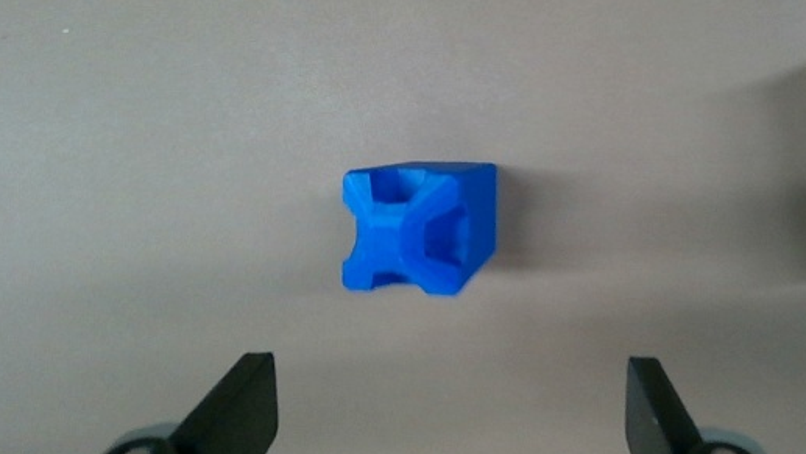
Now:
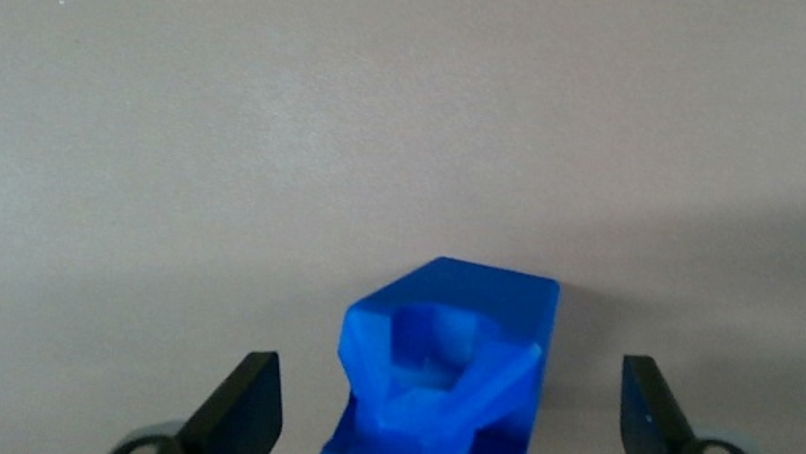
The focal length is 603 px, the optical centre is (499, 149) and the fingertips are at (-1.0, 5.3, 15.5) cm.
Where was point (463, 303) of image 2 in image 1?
[416, 166]
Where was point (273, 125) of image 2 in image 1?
[285, 70]
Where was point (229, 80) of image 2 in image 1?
[251, 40]
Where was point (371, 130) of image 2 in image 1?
[355, 70]
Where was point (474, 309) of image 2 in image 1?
[422, 167]
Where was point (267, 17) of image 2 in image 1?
out of view
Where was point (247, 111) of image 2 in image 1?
[265, 61]
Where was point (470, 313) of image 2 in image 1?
[418, 168]
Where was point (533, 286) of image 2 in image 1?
[477, 166]
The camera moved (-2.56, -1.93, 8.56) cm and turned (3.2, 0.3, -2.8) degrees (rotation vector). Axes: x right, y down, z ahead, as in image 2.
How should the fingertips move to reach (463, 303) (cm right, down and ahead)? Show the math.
Match in image 1: (416, 166)
Lens distortion: small
With the camera's turn undone = (416, 166) rotated by (-3.2, -0.3, 2.8) degrees = (411, 196)
Disparity in y = 196 - 303 = -107 px
Pixels from centre = 196 - 149 = 47 px
Depth = (focal length * move down - pixels from centre * move ahead) / disparity = (603 * (-1.93) - 47 * 8.56) / (-107) = (-1163.79 - 402.32) / (-107) = -1566.11 / (-107) = 14.6 cm
Right of the camera = (x - centre x) * depth / focal length = (463 - 499) * 14.6 / 603 = -0.9 cm
Down from the camera = (y - centre y) * depth / focal length = (303 - 149) * 14.6 / 603 = 3.7 cm
Offset = (right, down, depth) - fingertips = (-0.9, 3.7, 14.6) - (-1.0, 5.3, 15.5) = (0.1, -1.6, -0.9) cm
Is that point where the fingertips would close? maybe
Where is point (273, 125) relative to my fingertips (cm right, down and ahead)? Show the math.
Match in image 1: (285, 70)
Lens distortion: small
With the camera's turn undone = (285, 70) rotated by (-3.2, -0.3, 2.8) degrees = (286, 94)
Disparity in y = 94 - 125 = -31 px
Pixels from centre = 94 - 149 = -55 px
Depth = (focal length * move down - pixels from centre * move ahead) / disparity = (603 * (-1.93) - (-55) * 8.56) / (-31) = (-1163.79 - (-470.8)) / (-31) = -692.99 / (-31) = 22.4 cm
Right of the camera = (x - centre x) * depth / focal length = (273 - 499) * 22.4 / 603 = -8.4 cm
Down from the camera = (y - centre y) * depth / focal length = (125 - 149) * 22.4 / 603 = -0.9 cm
Offset = (right, down, depth) - fingertips = (-8.4, -0.9, 22.4) - (-1.0, 5.3, 15.5) = (-7.4, -6.2, 6.9) cm
Is that point where the fingertips would close? no
